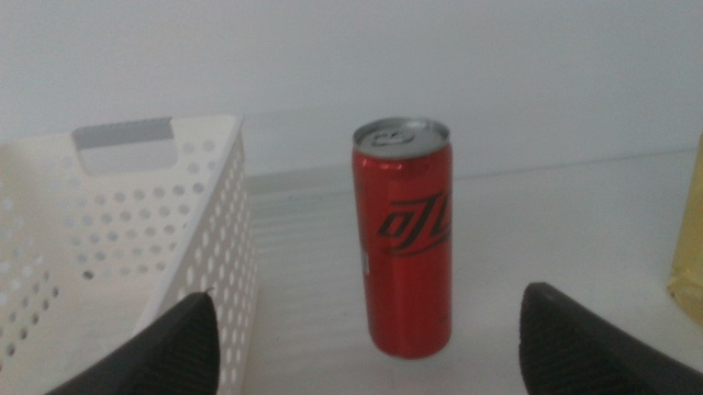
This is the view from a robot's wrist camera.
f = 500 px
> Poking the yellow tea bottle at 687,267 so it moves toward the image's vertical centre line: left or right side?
right
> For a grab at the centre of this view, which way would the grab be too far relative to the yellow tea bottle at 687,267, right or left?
left
